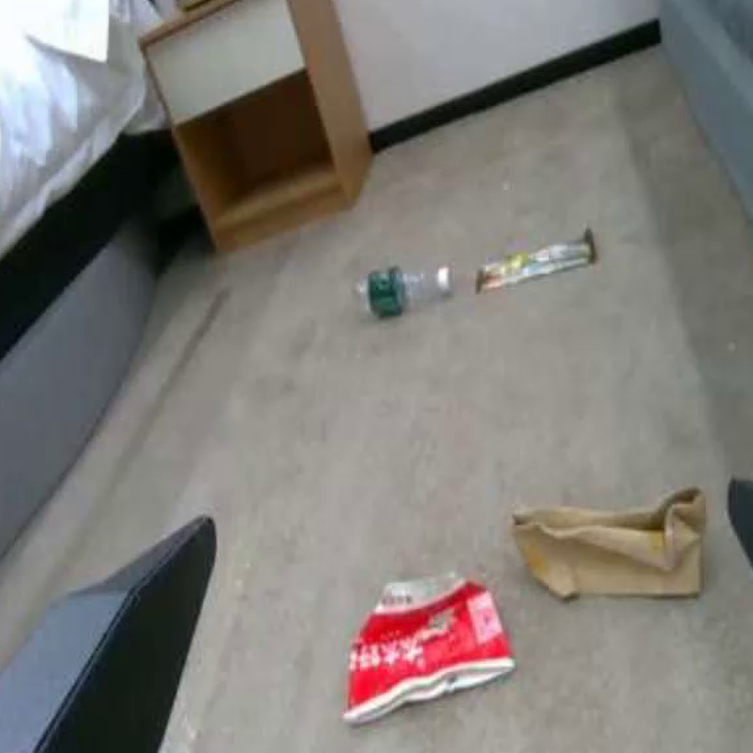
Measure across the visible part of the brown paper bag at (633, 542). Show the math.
Actual size ≈ 17.1 cm
Endpoints: (516, 544), (701, 542)
Apparent size = √((701 - 516)² + (544 - 542)²) = 185 px
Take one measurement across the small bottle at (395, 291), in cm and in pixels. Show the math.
Actual size ≈ 16.8 cm
Endpoints: (359, 299), (451, 280)
Apparent size = √((451 - 359)² + (299 - 280)²) = 94 px
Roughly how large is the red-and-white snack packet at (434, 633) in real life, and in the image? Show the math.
Actual size ≈ 15.2 cm
Endpoints: (349, 662), (497, 613)
Apparent size = √((497 - 349)² + (662 - 613)²) = 156 px
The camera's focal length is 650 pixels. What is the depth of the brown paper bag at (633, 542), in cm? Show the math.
Distance from the camera = focal length · actual size / apparent size = 650 · 17.1 / 185 = 60.1 cm
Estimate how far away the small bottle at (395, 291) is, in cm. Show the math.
Distance from the camera = focal length · actual size / apparent size = 650 · 16.8 / 94 = 116.2 cm
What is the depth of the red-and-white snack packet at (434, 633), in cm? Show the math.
Distance from the camera = focal length · actual size / apparent size = 650 · 15.2 / 156 = 63.3 cm
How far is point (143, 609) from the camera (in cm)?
9.4
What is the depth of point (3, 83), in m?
1.16
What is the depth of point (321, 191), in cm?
163.0
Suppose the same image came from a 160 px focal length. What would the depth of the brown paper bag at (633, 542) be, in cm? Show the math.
Distance from the camera = focal length · actual size / apparent size = 160 · 17.1 / 185 = 14.8 cm
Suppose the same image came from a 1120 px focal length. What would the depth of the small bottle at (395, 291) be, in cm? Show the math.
Distance from the camera = focal length · actual size / apparent size = 1120 · 16.8 / 94 = 200.2 cm
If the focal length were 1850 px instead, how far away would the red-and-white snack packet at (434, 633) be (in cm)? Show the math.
Distance from the camera = focal length · actual size / apparent size = 1850 · 15.2 / 156 = 180.3 cm
